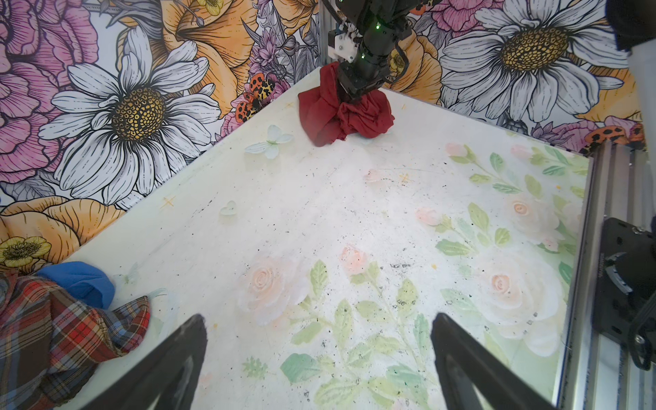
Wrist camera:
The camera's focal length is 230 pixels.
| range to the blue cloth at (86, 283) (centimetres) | 35.9 |
